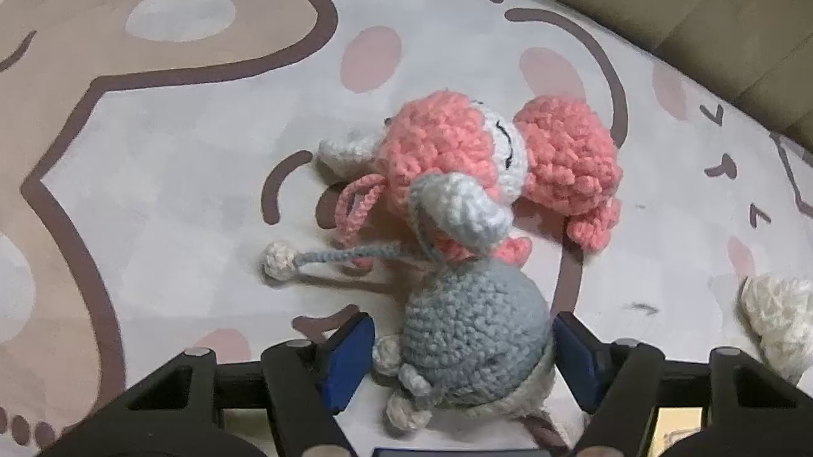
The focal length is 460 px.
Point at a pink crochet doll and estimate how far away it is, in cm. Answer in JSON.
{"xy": [452, 135], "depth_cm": 15.1}
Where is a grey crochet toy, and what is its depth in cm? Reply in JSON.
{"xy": [472, 348], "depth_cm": 12.4}
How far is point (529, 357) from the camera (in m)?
0.13
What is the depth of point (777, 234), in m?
0.29
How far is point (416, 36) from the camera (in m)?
0.24
